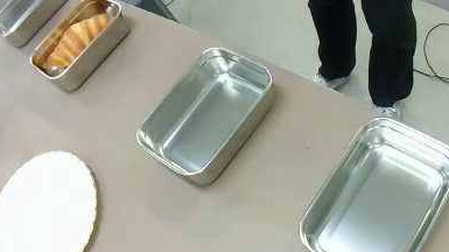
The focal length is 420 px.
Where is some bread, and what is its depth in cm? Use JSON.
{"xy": [82, 33], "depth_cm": 74.3}
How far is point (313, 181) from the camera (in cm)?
53.6
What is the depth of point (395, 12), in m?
1.04
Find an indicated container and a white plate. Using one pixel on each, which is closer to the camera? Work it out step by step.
Indicated container: at (371, 216), depth ≈ 50.1 cm
White plate: at (44, 208), depth ≈ 60.9 cm
Comparison: 50.1 < 60.9
Closer to the camera: indicated container
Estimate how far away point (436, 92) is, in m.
1.53
